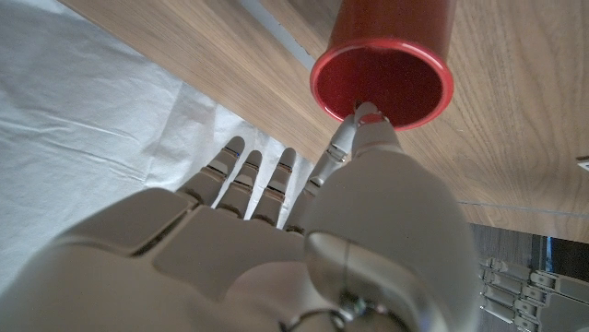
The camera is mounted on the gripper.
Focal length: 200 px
Depth estimate for the cup at x=383, y=81, please. Report lengths in cm. Maybe 18.5 cm.
Camera-to-spot at x=321, y=50 range, in cm? 22.8 cm from the camera.
Let me know the depth of the spot at x=335, y=77. Report lengths in cm. 17.3 cm.
How far away from the viewer does the spot at x=76, y=172 sit, in cm? 30.9 cm.
how far away is the spot at x=113, y=106 from the camera in this shot
Report lengths in cm. The camera is 34.1 cm from the spot at x=113, y=106.
What is the distance between the cup at x=383, y=81 and the spot at x=321, y=50, measured point to point, in cm? roughly 8.1 cm
